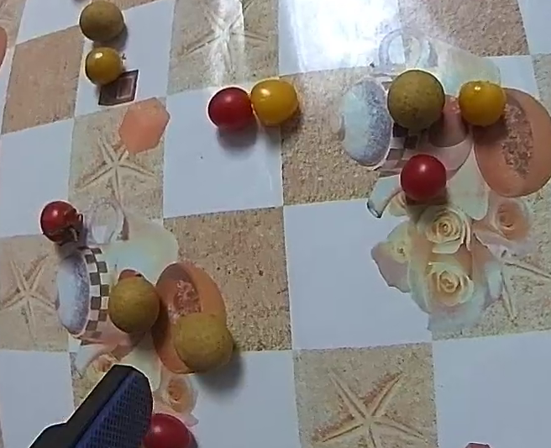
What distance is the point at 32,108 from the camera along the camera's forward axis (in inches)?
11.63

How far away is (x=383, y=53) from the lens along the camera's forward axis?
0.240 m

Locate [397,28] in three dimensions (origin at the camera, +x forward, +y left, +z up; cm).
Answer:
(24.0, -5.9, 9.8)

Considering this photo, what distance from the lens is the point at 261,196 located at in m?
0.244

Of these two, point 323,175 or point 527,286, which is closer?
point 527,286

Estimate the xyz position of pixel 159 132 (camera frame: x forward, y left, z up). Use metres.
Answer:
(0.265, 0.062, 0.047)

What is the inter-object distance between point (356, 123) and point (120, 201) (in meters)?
0.128

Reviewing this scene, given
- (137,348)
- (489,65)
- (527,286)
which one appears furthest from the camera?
(137,348)

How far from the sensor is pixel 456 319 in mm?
211

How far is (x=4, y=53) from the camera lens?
314 millimetres

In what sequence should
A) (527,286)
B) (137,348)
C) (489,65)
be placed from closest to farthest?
(527,286) < (489,65) < (137,348)

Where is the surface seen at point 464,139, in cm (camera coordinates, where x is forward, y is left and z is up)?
(22.2, -8.5, 3.9)

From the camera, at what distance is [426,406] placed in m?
0.208

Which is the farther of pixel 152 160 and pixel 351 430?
pixel 152 160

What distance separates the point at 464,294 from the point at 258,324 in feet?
0.307

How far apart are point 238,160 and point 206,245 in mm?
44

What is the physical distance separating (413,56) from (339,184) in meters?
0.073

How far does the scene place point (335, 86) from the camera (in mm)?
243

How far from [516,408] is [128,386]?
17.0 centimetres

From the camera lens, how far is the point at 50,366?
0.863 ft

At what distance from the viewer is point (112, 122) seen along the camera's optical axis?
0.275 meters

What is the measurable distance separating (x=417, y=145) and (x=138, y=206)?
14.3 cm

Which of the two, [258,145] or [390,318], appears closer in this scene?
[390,318]
